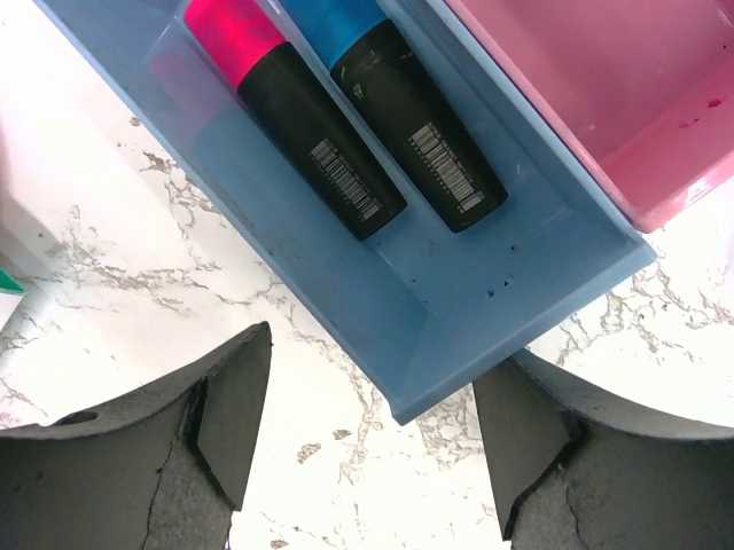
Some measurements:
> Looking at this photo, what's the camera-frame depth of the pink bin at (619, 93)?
6.1 in
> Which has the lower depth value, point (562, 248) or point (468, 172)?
point (562, 248)
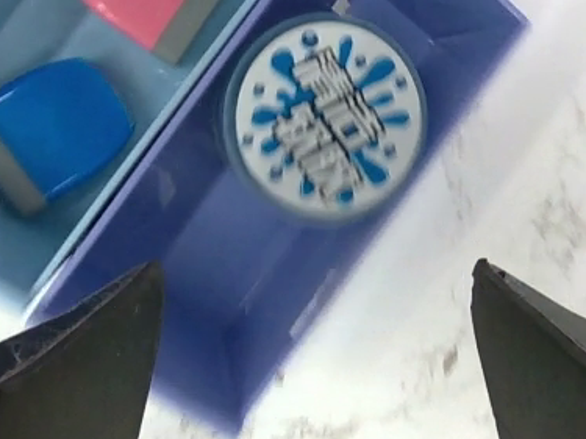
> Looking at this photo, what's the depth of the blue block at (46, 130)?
8.7 in
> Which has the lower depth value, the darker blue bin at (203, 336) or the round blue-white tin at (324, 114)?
the round blue-white tin
